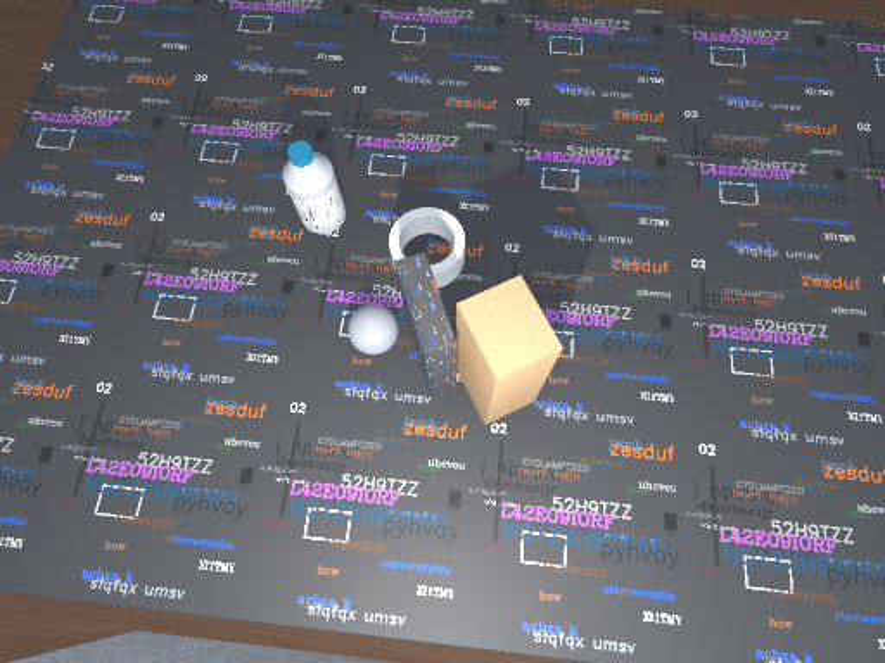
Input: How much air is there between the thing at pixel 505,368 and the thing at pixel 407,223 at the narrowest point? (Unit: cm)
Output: About 11 cm
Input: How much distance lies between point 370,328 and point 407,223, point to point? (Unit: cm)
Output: About 17 cm
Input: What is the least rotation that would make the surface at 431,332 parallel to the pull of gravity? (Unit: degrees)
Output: About 90°
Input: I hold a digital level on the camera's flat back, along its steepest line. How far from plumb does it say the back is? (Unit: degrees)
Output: About 70°
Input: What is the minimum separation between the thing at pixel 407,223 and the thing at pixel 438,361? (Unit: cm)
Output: About 3 cm
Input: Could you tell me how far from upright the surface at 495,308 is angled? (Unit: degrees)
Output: About 90°
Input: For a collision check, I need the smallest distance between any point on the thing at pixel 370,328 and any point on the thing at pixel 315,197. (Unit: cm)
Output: About 15 cm
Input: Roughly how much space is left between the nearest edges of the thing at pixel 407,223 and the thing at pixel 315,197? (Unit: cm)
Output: About 9 cm
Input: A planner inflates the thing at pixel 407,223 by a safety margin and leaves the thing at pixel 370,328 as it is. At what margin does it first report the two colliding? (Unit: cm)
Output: About 6 cm
